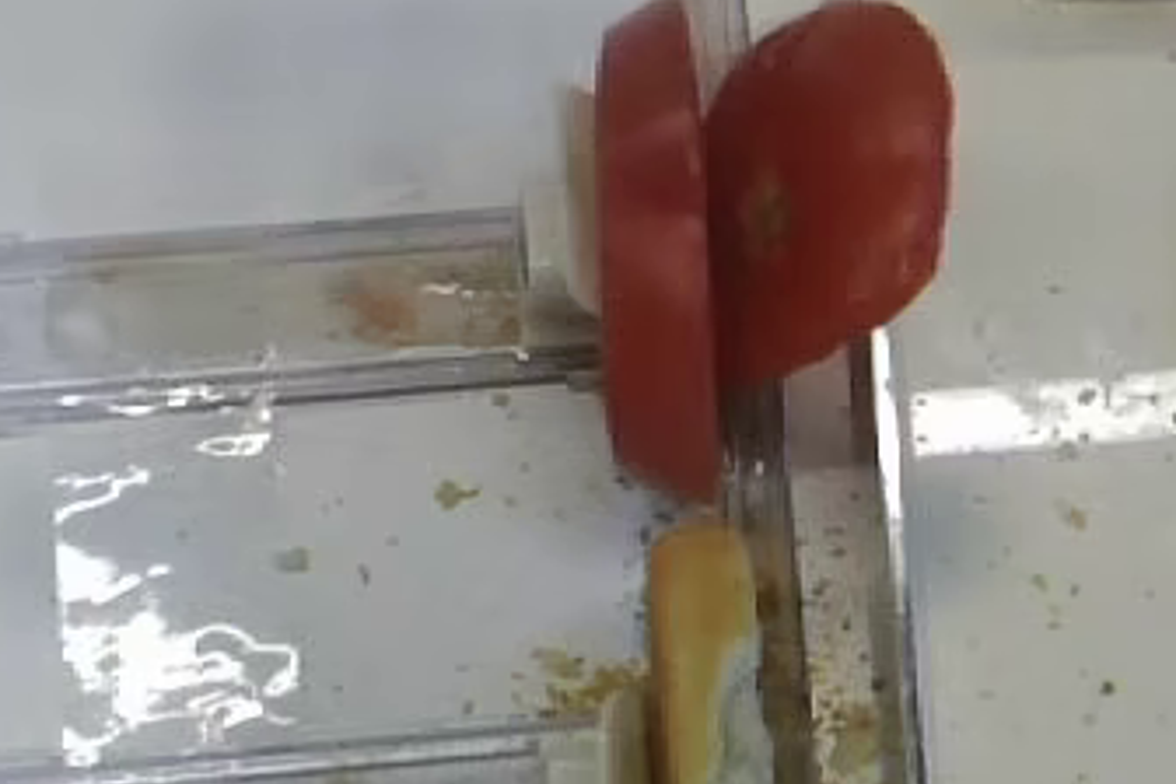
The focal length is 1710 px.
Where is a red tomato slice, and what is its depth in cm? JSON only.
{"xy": [827, 124], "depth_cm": 27.9}
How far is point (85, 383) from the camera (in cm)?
34.0
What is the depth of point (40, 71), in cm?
34.7
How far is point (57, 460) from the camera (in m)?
0.339
